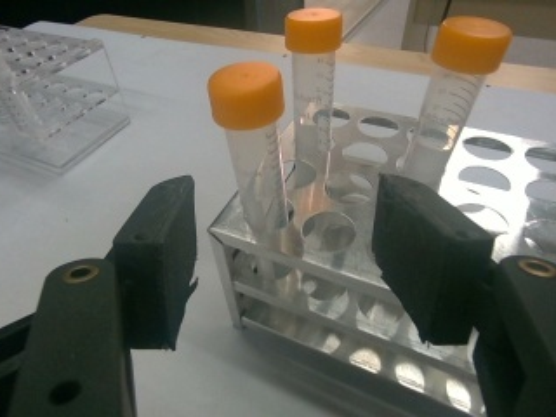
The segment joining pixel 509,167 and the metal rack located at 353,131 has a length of 0.065 m.
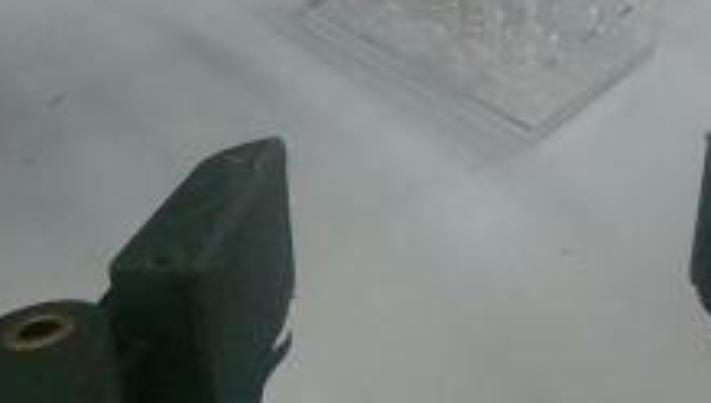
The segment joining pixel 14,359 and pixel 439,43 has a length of 0.243 m.
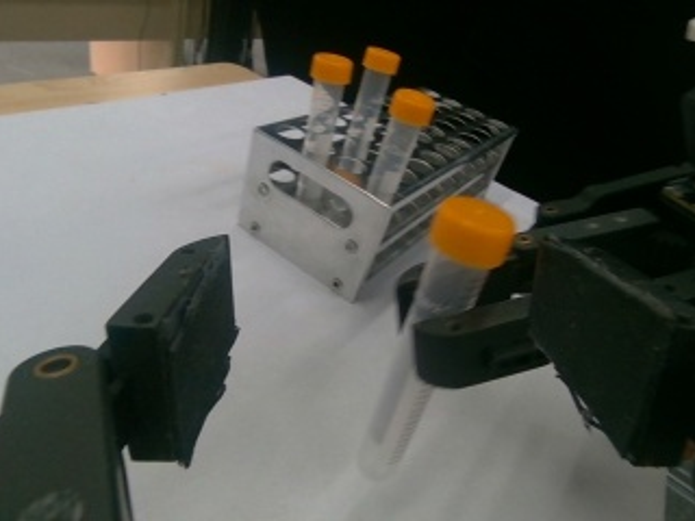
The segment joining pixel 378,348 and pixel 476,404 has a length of 0.061 m.
